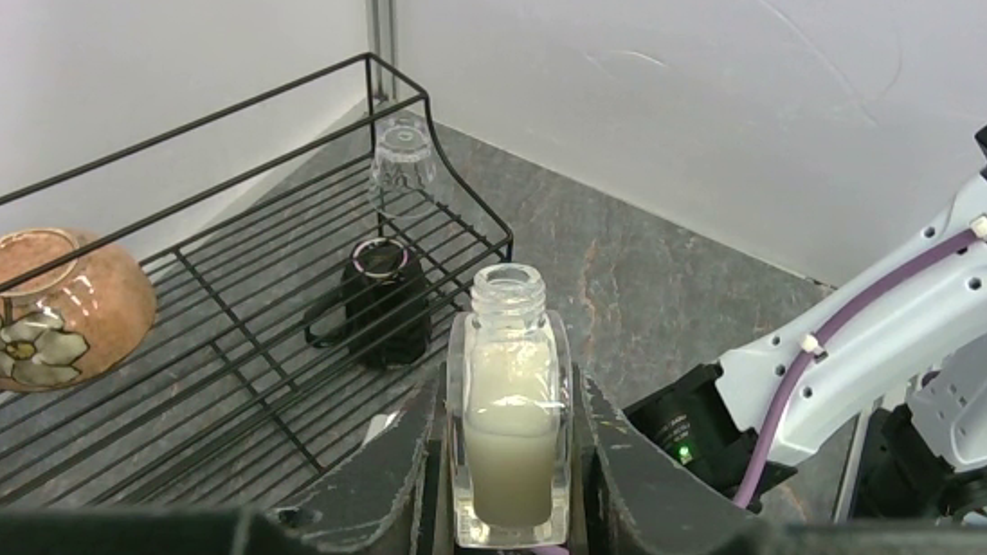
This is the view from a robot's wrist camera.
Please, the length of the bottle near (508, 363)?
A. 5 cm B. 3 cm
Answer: A.
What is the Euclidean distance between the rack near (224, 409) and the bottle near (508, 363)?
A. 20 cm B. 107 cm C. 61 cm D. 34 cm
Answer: C.
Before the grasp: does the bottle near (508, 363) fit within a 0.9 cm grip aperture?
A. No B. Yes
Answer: A.
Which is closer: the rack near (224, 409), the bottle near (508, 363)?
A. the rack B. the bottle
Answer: B.
